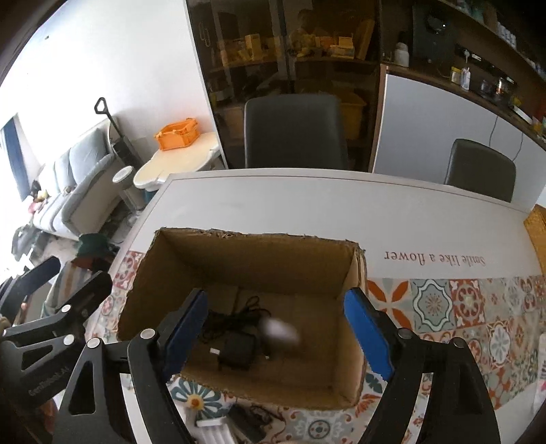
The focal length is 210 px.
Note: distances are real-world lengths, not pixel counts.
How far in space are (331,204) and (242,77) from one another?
90.1 centimetres

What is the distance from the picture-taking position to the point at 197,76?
105.8cm

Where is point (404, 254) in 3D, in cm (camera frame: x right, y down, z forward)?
(24.4, 3.7, 34.5)

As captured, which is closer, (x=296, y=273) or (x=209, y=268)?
(x=296, y=273)

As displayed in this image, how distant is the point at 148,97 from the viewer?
1.169m

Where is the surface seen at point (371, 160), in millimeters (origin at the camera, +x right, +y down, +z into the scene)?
(503, -400, 988)

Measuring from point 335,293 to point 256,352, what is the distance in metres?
0.142

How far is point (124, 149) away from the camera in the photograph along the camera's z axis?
1.317m

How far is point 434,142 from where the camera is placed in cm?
71.8

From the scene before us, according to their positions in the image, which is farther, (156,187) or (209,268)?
(156,187)

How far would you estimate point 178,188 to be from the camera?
554 mm

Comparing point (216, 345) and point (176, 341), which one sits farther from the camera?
point (216, 345)

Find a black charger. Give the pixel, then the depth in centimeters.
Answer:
[235, 352], 24.4 centimeters

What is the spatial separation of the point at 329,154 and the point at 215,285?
0.653 meters

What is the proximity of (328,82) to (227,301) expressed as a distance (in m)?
1.084

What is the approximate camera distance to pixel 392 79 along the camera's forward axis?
0.576 metres

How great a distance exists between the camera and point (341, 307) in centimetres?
27.9

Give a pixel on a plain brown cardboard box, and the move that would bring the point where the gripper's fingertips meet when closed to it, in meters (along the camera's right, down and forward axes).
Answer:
(246, 270), offset (-0.041, 0.009, 0.144)

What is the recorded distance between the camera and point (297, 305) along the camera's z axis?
0.995 feet
